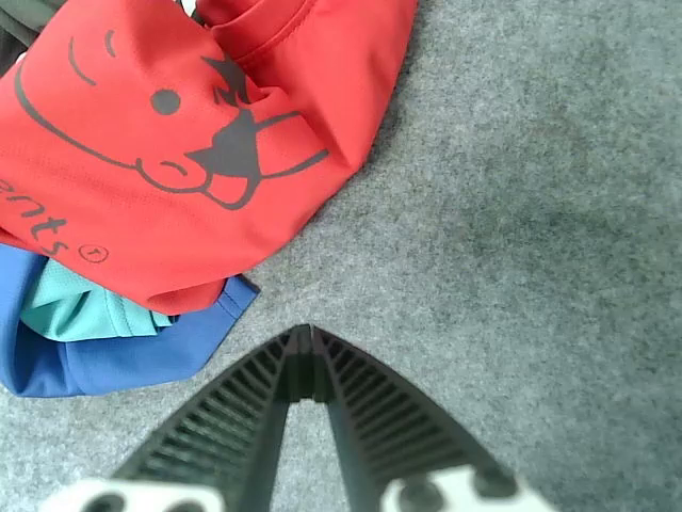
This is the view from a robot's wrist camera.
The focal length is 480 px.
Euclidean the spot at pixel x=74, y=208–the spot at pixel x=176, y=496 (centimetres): 15.2
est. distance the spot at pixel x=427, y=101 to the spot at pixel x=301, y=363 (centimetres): 16.7
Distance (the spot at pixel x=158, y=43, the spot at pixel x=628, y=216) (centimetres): 21.1
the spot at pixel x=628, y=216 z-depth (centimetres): 22.2
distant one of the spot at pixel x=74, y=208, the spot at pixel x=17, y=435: spot at pixel x=17, y=435
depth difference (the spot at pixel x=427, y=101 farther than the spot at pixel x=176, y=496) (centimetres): 16.4
